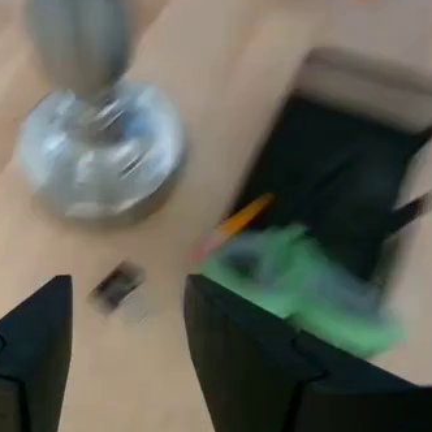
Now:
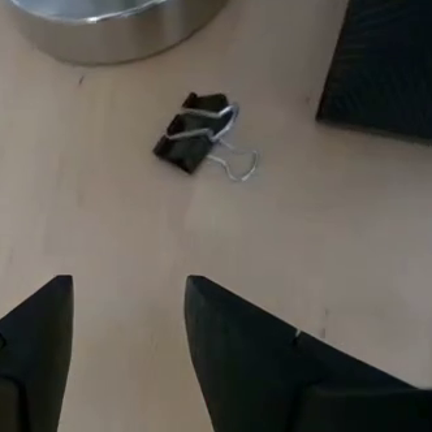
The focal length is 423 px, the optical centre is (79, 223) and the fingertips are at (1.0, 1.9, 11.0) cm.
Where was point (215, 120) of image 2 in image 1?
[125, 288]
